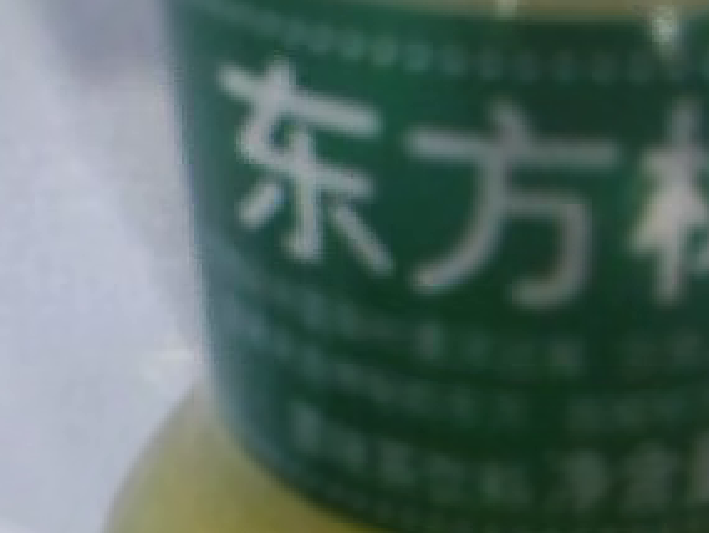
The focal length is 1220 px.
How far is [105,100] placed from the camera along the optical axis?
10.4 centimetres

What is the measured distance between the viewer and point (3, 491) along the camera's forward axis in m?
0.129

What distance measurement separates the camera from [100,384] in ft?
0.394

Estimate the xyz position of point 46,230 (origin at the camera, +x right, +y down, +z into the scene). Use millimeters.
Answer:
(-26, -3, 111)

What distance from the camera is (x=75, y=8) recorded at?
0.099 meters

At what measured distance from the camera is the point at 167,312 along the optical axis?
11.5 centimetres

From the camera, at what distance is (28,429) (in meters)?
0.124

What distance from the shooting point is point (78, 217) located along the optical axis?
0.110 meters

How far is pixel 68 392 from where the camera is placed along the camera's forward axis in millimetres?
121

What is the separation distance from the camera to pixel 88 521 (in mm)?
131
